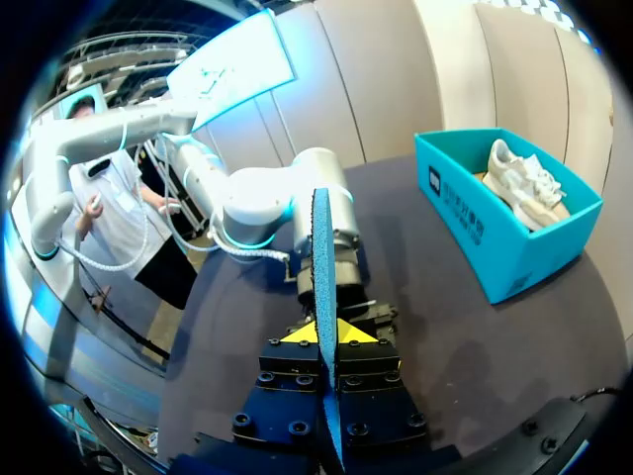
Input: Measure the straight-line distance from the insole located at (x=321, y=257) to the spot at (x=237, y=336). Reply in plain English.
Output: That's roughly 0.33 m.
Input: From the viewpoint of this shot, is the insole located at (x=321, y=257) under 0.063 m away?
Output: no
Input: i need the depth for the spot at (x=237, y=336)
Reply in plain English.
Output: The depth is 0.33 m.
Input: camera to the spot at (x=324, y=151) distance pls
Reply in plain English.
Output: I'd estimate 0.34 m.
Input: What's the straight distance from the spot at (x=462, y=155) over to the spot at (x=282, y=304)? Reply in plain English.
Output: About 0.56 m, straight-line.
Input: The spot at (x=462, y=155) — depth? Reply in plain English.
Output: Roughly 0.43 m.
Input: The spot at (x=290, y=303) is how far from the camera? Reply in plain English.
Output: I'd estimate 0.36 m.
